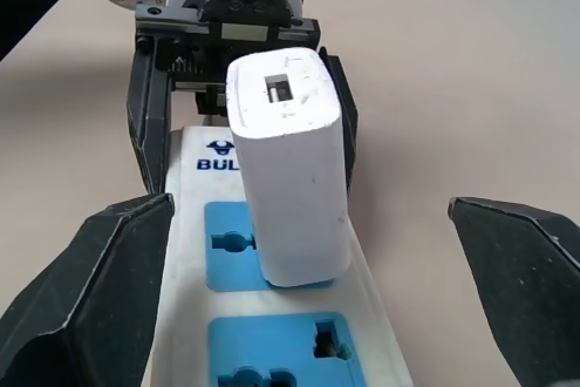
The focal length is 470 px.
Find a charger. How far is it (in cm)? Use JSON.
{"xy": [287, 164], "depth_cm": 10.0}
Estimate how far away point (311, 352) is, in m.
0.107
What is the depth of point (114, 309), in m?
0.068
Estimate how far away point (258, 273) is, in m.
0.123
